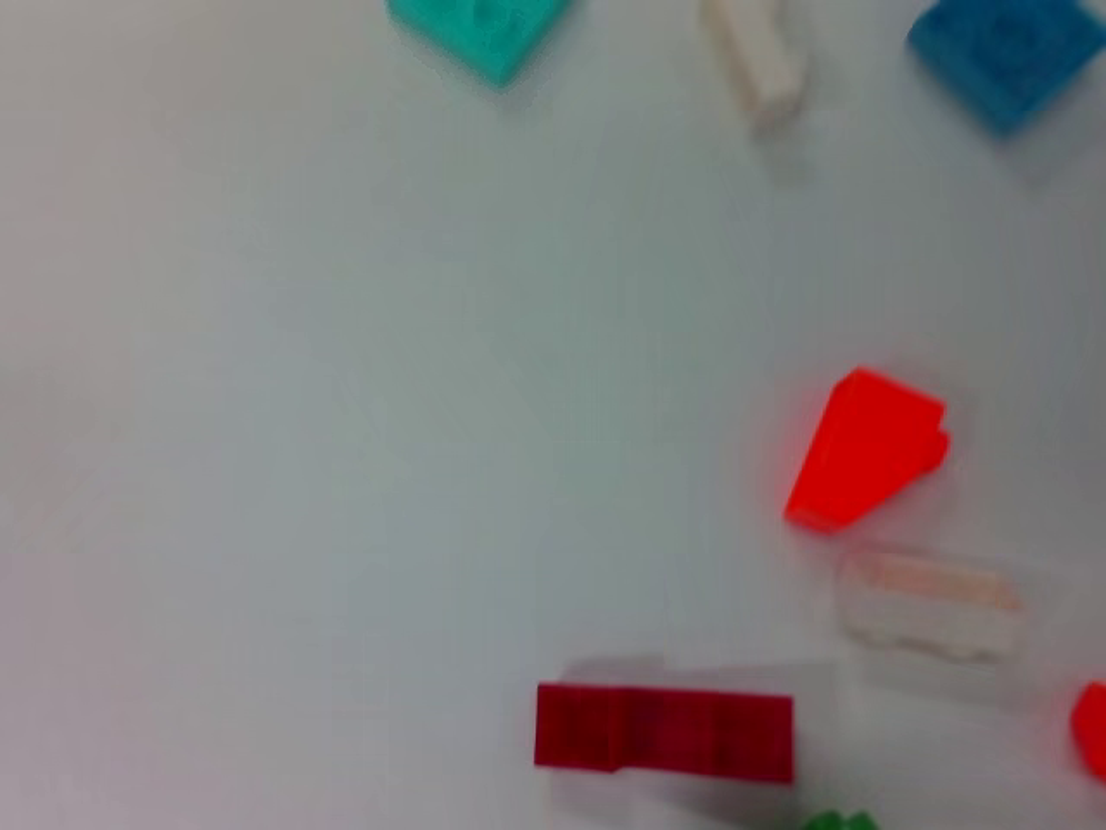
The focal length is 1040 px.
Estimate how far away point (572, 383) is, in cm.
22.2
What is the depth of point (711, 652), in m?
0.21
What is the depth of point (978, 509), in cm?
21.8
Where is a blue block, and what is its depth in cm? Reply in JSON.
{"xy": [1013, 59], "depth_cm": 22.7}
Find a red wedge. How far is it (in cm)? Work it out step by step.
Location: (863, 452)
Endpoints: (845, 526), (905, 384)
Size in pixels = sqrt((905 - 845)^2 + (526 - 384)^2) = 154 px
True size: about 3.0 cm
Depth = focal length * true size / size in pixels = 1040 * 3.0 / 154 = 20.3 cm
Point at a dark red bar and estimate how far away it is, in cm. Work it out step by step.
Location: (666, 728)
Endpoints: (537, 722), (794, 741)
Size in pixels = sqrt((794 - 537)^2 + (741 - 722)^2) = 258 px
True size: about 4.8 cm
Depth = focal length * true size / size in pixels = 1040 * 4.8 / 258 = 19.3 cm
